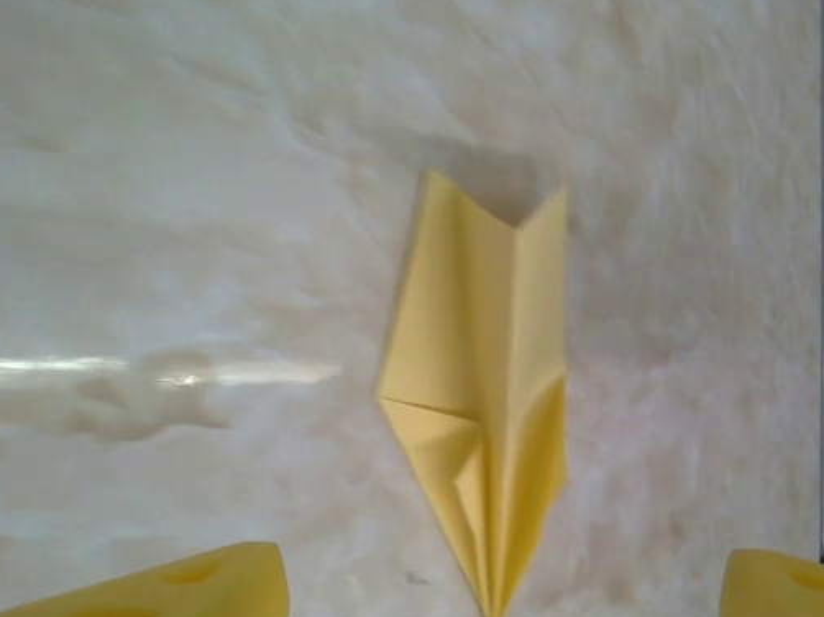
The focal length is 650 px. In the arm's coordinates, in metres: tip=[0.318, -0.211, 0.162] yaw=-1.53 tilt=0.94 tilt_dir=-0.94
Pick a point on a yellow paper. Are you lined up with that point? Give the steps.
Yellow paper: at (471, 381)
Spot straight below the gripper: (135, 459)
Gap right in the image ≈ 0.136 m
Gap up in the image ≈ 0.018 m
Image right, in the arm's axes = (cos(yaw), sin(yaw)) = (cos(-1.53), sin(-1.53)) = (0.041, -0.999)
Image up, in the arm's axes = (-sin(yaw), cos(yaw)) = (0.999, 0.041)
Move = gap right × image right + gap up × image up = 0.136 × (0.041, -0.999) + 0.018 × (0.999, 0.041) = (0.024, -0.135) m
Target = tip + move = (0.318, -0.211) + (0.024, -0.135) = (0.342, -0.346) m
Length of the move = √(0.024² + (-0.135)²) = 0.137 m
Lined up (within 0.02 m)? 0.137 ≥ 0.02, so no
